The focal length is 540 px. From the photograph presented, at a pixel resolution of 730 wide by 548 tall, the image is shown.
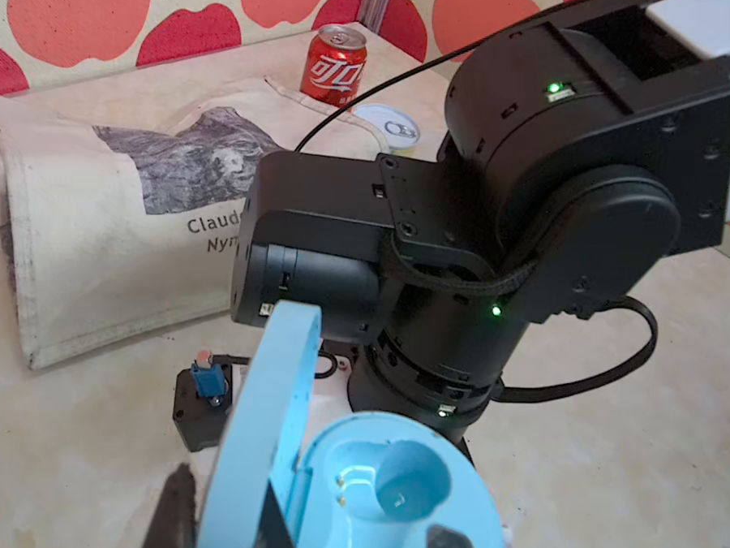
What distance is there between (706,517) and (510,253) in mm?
376

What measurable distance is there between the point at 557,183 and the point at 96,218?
0.300m

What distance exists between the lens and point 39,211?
0.331m

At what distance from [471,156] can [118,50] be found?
0.608 m

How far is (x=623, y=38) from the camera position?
0.669ft

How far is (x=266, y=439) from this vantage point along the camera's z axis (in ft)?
0.284

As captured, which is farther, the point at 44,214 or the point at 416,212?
the point at 44,214

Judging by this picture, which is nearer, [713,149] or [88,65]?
[713,149]

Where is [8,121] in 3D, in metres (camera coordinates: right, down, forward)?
(-0.296, -0.116, 0.390)

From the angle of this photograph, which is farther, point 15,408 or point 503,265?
point 15,408

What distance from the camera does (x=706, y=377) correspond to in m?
0.587

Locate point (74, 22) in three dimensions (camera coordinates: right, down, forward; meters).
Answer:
(-0.352, -0.287, 0.575)

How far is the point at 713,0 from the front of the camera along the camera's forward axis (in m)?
0.198

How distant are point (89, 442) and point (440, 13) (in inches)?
32.05

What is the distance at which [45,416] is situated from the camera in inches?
13.44

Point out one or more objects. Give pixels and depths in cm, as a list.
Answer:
- red can (337,67): 58.3 cm
- cloth bag (89,232): 35.3 cm

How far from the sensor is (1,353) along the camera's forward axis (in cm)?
35.4

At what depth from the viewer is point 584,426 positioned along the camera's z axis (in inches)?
19.74
